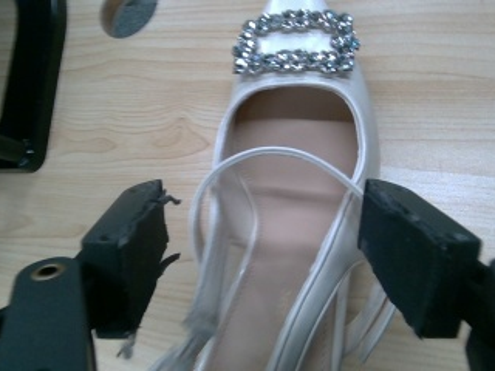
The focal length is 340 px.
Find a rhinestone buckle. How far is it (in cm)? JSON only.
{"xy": [333, 62], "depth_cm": 14.5}
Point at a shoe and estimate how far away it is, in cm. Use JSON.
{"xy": [279, 257], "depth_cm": 17.7}
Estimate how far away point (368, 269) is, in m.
0.163
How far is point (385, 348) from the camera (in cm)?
15.6
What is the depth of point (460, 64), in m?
0.169
